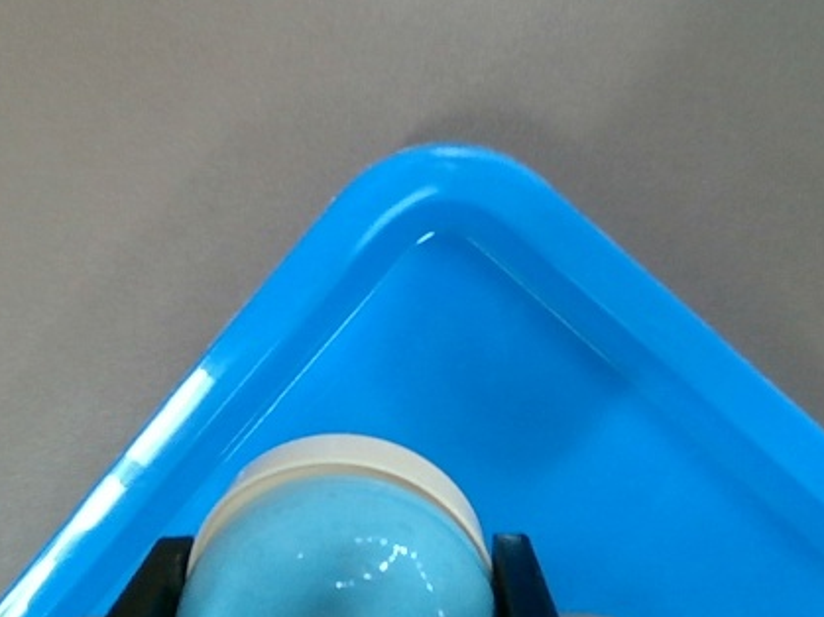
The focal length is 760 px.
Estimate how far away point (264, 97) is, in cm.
22.5
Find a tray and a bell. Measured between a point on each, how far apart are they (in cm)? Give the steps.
Tray: at (644, 445), depth: about 23.1 cm
Bell: at (341, 584), depth: about 12.1 cm
Gap in the image plane: about 8.5 cm
Depth gap = 23.1 - 12.1 = 11.0 cm
Straight-line distance = sqrt(gap in the image plane^2 + depth gap^2) = sqrt(8.5^2 + 11.0^2) = 13.9 cm
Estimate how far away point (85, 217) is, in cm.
23.2
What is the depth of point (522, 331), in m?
0.227
